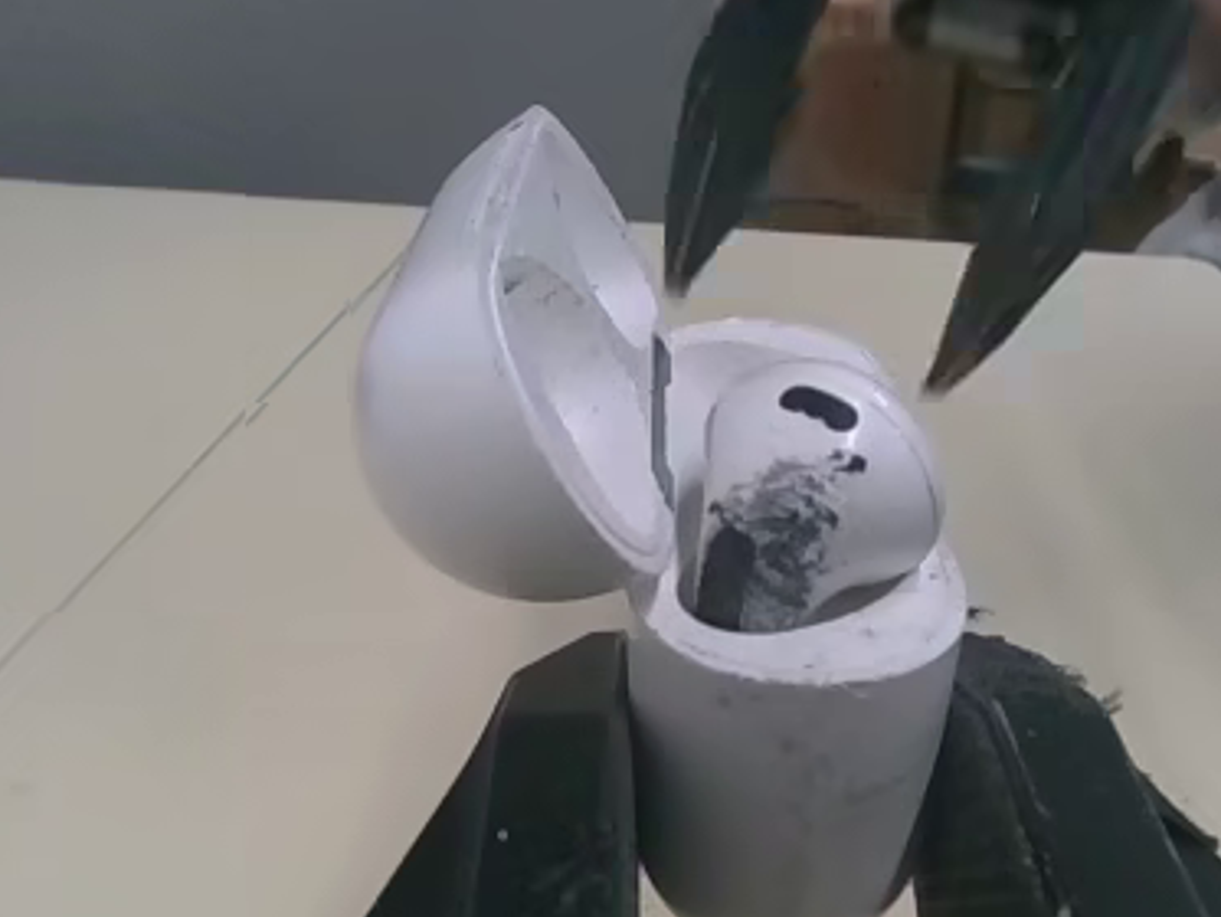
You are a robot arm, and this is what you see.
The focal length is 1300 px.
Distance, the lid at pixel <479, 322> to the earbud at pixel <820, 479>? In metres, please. 0.021
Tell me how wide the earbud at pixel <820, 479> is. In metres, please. 0.013
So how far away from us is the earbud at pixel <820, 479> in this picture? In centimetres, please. 7.2
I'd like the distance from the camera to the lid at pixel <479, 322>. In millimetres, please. 70
